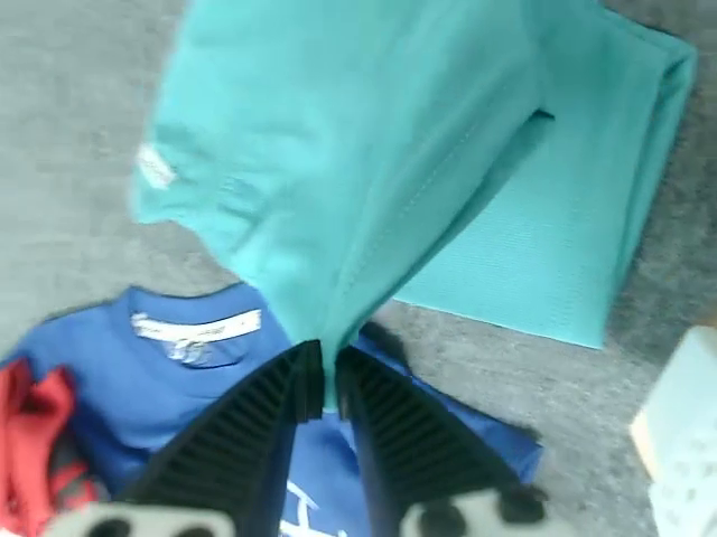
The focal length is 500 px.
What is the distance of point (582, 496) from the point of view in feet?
0.761

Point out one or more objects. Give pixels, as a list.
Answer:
- teal fabric T-shirt [448,147]

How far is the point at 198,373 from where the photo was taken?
300 millimetres

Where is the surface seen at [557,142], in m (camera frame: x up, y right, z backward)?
(0.047, 0.074, -0.186)

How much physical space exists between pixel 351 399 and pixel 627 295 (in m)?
0.144

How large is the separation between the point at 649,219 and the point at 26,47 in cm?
32.6

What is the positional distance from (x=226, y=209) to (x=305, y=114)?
0.192 feet

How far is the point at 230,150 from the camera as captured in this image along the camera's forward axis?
22.9cm

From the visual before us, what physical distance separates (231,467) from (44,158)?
0.934ft

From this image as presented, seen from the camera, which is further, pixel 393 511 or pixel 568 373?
pixel 568 373

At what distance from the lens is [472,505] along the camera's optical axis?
2.97 inches

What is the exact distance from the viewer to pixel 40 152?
0.299 m

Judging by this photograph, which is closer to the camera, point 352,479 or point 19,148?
point 352,479

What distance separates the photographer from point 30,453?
0.307 meters

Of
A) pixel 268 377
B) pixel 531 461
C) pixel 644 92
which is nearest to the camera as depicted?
pixel 268 377

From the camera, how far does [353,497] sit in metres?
0.257

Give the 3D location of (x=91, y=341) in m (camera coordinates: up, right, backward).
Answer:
(-0.046, -0.169, -0.324)

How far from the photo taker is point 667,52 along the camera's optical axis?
7.04 inches
